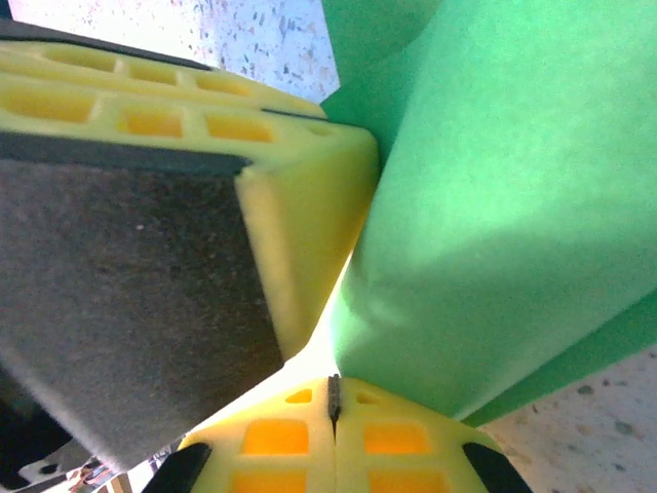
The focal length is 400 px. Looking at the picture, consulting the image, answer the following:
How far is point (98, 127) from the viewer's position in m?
0.044

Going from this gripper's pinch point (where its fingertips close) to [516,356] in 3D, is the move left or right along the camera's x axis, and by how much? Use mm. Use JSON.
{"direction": "right", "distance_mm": 27}

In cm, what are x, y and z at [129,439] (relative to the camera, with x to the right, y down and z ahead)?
(-3.1, 2.9, 6.2)

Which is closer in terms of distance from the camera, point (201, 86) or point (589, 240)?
point (589, 240)

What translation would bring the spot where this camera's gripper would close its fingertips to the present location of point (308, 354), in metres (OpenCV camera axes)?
(-0.008, -0.003, 0.030)

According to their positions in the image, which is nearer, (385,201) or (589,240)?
(589,240)

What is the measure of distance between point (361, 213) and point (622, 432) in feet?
0.173

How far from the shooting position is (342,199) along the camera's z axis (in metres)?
0.066

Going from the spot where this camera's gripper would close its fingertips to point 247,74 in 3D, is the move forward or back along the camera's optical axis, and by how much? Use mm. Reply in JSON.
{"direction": "forward", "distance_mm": 18}

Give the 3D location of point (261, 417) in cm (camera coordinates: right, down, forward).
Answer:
(-1.2, 3.0, 7.1)

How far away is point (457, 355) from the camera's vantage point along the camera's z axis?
2.60 inches

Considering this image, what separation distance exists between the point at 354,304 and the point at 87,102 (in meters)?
0.056

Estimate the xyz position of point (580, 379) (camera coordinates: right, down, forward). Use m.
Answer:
(0.038, 0.020, 0.061)

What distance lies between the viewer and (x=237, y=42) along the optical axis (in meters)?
0.111

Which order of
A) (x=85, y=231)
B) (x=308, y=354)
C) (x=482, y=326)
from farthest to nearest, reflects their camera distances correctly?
1. (x=308, y=354)
2. (x=482, y=326)
3. (x=85, y=231)

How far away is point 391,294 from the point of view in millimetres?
72

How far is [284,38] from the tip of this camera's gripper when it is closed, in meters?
0.086

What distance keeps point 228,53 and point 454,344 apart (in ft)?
0.332

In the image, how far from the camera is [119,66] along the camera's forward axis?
2.68 inches

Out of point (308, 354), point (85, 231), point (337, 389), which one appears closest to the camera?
point (85, 231)

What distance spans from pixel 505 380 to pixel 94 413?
6.2 centimetres

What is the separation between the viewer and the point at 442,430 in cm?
6.6

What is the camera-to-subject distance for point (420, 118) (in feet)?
0.198

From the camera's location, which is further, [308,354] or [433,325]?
[308,354]

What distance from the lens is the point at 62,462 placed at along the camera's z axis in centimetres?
6.8
